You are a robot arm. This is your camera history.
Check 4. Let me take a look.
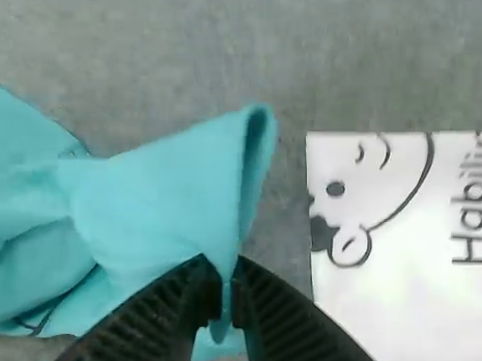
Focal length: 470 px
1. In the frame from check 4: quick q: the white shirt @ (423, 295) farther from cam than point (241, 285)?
Yes.
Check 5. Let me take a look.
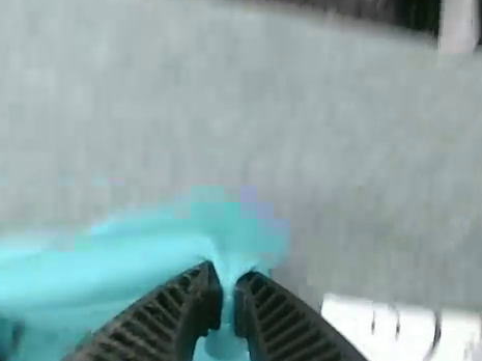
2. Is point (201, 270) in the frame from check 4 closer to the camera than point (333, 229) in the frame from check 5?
Yes.
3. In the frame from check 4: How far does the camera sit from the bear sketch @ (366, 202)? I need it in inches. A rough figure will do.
11 inches.
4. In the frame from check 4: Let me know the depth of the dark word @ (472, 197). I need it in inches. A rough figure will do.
11 inches.
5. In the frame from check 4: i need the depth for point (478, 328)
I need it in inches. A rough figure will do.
11 inches.
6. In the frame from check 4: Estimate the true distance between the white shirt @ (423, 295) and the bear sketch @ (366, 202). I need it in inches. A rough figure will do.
3 inches.
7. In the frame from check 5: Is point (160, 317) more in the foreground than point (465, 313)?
Yes.
